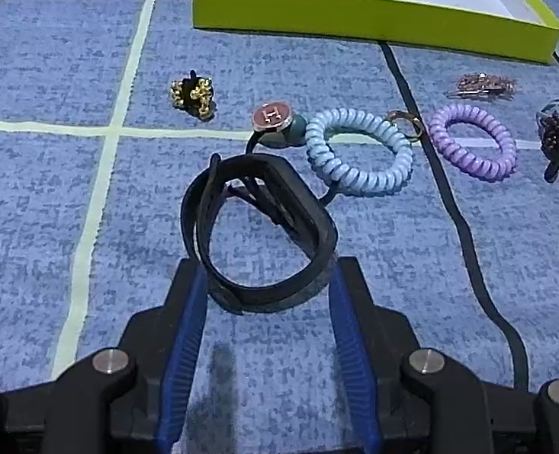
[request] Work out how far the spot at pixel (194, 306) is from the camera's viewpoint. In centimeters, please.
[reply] 10.3
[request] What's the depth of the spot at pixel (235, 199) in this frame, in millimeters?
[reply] 203
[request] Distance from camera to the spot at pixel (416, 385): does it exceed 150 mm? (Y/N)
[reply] N.
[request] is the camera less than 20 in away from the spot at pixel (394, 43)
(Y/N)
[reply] Y.
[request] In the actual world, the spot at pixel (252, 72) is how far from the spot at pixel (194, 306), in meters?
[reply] 0.189
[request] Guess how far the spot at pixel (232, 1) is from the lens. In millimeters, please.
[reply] 266
